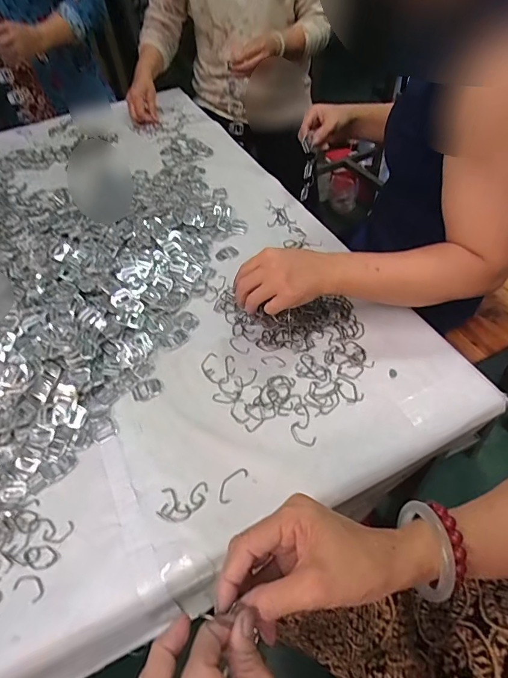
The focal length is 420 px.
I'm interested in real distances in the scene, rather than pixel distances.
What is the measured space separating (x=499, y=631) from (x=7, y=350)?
1.946 ft

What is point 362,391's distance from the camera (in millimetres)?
535

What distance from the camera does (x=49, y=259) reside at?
0.622 metres

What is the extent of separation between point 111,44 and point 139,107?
0.606 meters

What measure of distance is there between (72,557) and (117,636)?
88mm

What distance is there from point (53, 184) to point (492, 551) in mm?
952

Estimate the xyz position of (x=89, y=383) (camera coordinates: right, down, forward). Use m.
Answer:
(-0.215, 0.058, 0.547)

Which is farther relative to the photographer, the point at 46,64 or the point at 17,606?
the point at 46,64

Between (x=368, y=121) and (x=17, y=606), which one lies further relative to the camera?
(x=368, y=121)

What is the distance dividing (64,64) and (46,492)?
111.4 cm

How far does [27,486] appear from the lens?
476 millimetres

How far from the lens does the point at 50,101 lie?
1.152 m

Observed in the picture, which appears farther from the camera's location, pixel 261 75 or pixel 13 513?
pixel 261 75

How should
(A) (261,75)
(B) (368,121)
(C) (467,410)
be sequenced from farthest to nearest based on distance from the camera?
(A) (261,75) → (B) (368,121) → (C) (467,410)

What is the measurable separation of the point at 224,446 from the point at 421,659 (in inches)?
10.76

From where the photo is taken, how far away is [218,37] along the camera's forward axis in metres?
0.994

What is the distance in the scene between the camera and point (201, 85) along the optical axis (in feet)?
3.707

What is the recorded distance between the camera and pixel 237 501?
1.505 feet

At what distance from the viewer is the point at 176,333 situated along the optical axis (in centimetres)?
61.3

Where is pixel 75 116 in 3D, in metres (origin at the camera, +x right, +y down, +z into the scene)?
(-0.534, -0.666, 1.255)

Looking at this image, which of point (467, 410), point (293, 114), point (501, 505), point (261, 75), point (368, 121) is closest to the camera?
point (501, 505)

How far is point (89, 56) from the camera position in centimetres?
111.2

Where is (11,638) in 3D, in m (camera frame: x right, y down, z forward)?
(-0.223, 0.275, 0.384)
